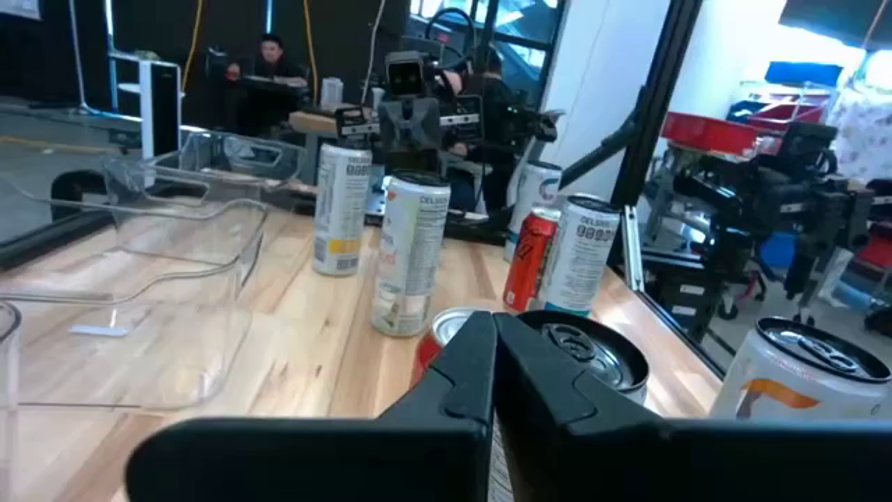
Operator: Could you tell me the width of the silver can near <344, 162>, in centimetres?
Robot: Something like 4.9 centimetres.
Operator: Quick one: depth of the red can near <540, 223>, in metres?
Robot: About 0.498 metres from the camera.
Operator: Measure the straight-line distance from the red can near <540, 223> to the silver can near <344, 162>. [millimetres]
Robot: Around 217 millimetres.
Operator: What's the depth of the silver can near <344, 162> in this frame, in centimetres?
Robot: The silver can near <344, 162> sits about 44.7 centimetres away.
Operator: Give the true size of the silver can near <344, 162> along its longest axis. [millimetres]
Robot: Somewhere around 126 millimetres.
